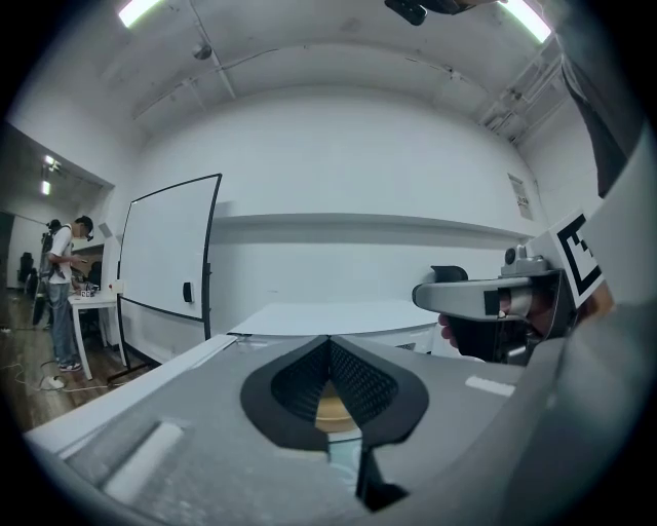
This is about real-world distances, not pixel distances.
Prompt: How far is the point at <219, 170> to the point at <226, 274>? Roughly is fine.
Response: About 882 mm

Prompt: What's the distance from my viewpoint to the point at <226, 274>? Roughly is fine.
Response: About 1074 mm

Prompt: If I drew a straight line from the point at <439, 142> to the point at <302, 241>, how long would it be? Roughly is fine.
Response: About 1619 mm

